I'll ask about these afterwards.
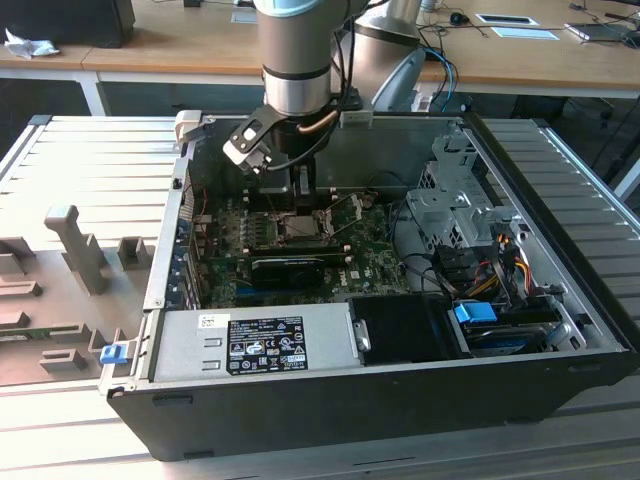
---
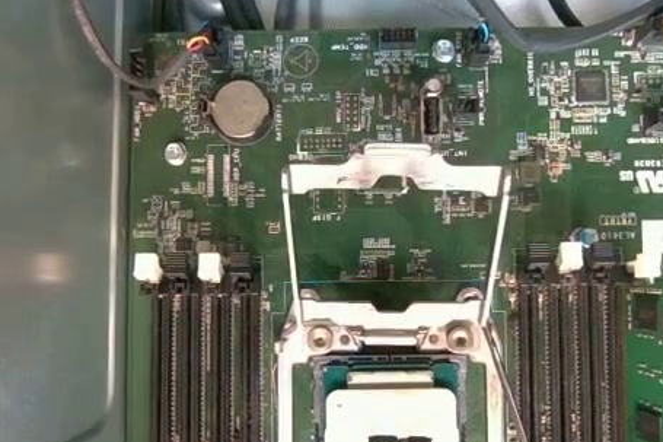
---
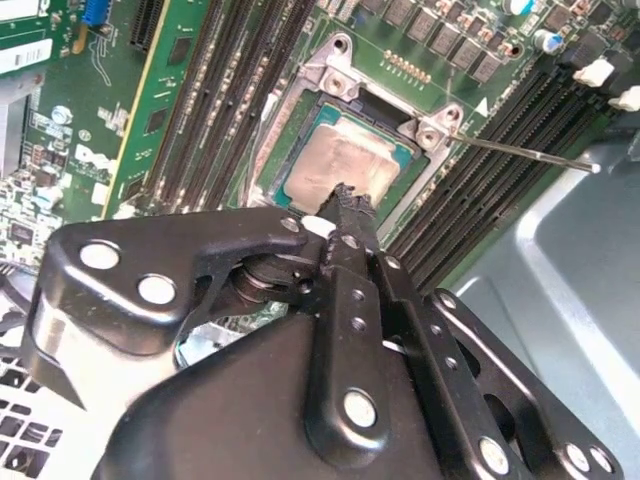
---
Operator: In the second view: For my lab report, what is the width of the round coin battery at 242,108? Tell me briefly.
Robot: I'd put it at 0.8 inches.
